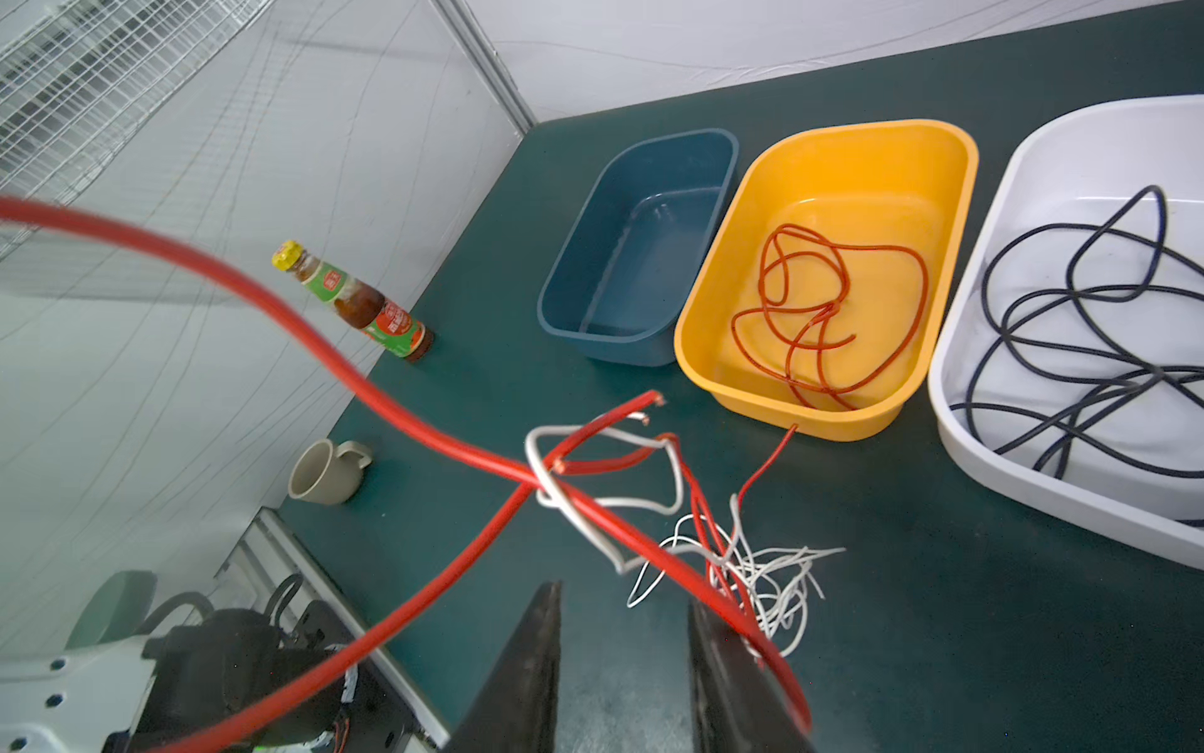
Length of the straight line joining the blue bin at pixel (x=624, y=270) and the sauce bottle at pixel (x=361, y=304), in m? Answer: Somewhere around 0.322 m.
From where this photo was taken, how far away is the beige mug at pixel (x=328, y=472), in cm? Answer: I'd estimate 47.7 cm.
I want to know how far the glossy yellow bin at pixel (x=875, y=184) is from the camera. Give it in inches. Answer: Approximately 15.0 in.
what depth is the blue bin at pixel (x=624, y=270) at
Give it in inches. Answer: Close to 19.4 in.
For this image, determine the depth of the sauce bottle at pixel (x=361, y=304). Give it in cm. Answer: I'd estimate 51.2 cm.
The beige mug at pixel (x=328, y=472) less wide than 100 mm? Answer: Yes.
